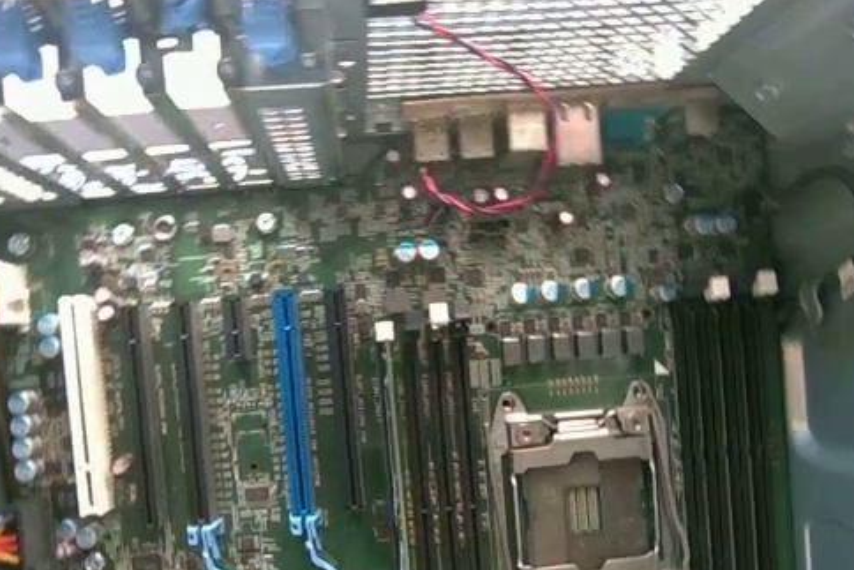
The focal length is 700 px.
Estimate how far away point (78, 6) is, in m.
0.160
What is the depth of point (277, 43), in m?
0.167
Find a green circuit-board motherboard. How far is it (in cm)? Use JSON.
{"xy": [327, 359], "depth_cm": 28.9}
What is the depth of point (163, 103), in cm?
18.5
